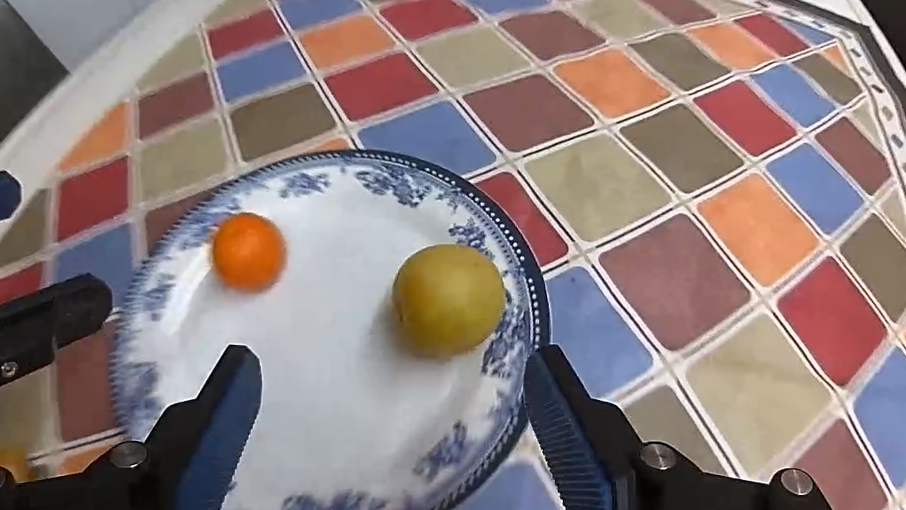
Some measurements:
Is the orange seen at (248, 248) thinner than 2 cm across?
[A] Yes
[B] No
B
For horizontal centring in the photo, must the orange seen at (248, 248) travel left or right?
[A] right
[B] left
A
